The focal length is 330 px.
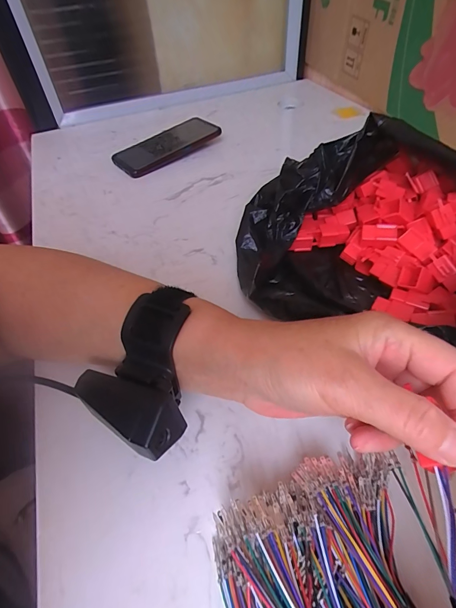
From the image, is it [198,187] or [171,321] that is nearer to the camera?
[171,321]

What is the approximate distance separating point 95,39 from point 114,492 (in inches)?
23.69

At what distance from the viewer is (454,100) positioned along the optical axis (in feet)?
1.448

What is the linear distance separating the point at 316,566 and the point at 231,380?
95 mm

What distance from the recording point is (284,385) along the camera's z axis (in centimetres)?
16.0

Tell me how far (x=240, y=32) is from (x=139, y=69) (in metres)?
0.284

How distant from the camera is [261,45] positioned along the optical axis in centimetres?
74.5

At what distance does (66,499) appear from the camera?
0.208 meters

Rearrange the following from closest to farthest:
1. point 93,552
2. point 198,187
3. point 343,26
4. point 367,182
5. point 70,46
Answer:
point 93,552, point 367,182, point 198,187, point 70,46, point 343,26

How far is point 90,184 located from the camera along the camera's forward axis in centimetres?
45.7

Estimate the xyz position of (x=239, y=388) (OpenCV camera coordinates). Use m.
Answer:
(0.007, 0.047, 0.184)

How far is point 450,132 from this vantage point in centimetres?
45.5

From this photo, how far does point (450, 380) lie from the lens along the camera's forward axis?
157 millimetres

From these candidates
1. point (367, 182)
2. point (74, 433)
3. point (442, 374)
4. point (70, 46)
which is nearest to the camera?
point (442, 374)

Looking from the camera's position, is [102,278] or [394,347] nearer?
[394,347]

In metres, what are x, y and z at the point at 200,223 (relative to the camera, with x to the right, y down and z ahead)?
(-0.033, -0.094, 0.389)

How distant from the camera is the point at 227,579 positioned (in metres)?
0.173

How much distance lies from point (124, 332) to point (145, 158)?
1.180ft

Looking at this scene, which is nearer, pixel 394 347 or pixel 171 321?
pixel 394 347

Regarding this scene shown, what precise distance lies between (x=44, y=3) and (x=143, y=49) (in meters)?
0.145

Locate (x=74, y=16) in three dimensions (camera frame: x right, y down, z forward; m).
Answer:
(-0.216, -0.405, 0.467)

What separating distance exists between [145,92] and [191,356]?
0.585 metres

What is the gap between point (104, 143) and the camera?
540mm
